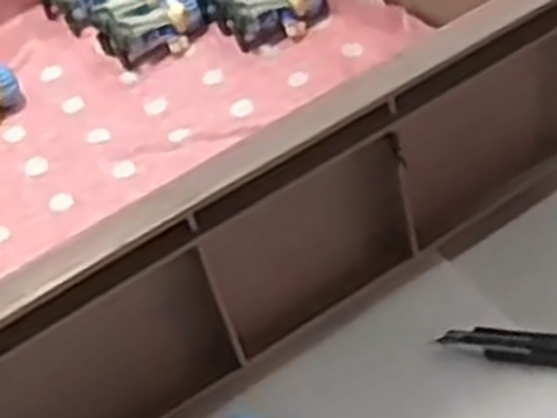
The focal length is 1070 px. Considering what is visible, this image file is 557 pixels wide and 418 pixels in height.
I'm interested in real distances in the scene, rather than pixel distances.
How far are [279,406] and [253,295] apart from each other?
0.053 m

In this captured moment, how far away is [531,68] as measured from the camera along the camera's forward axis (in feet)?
1.682

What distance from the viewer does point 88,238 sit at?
437 mm

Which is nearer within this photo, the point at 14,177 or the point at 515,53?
the point at 515,53

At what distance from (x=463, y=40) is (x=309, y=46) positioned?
23.0 centimetres

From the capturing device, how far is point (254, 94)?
2.158ft

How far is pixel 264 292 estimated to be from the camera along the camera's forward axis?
0.484 metres

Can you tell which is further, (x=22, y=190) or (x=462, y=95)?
(x=22, y=190)

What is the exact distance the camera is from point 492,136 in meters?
0.522

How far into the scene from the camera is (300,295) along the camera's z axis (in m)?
0.503

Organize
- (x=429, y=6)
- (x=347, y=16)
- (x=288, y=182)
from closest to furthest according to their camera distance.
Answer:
(x=288, y=182)
(x=429, y=6)
(x=347, y=16)

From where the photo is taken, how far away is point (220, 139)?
62.9 centimetres

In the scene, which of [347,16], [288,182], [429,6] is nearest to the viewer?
[288,182]

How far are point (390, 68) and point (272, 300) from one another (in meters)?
0.118

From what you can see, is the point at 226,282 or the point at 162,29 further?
the point at 162,29

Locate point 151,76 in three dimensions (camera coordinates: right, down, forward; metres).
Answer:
(-0.082, -0.086, 0.692)

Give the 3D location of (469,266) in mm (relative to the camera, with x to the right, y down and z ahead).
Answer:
(95, 29, 536)

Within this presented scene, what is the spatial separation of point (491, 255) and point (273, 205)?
0.133 metres

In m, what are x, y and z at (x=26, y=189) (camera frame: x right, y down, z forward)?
(-0.152, -0.012, 0.641)

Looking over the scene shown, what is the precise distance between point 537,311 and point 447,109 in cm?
10.8

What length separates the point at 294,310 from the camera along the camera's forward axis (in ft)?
1.659

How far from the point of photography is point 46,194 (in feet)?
2.080

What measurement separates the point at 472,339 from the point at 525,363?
2.6 centimetres
